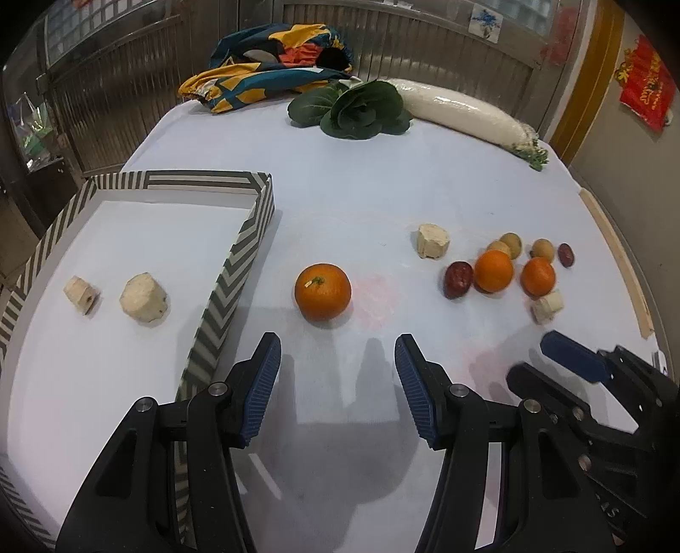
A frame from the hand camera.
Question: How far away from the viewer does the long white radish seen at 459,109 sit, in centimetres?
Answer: 32.1

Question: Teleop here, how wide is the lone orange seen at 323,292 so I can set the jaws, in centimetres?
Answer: 3.2

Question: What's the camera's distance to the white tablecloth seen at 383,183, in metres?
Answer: 0.240

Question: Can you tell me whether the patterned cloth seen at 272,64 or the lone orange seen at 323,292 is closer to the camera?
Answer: lone orange

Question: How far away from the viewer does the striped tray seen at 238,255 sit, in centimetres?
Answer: 14.5

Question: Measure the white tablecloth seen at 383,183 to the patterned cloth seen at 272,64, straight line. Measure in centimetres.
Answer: 31.0

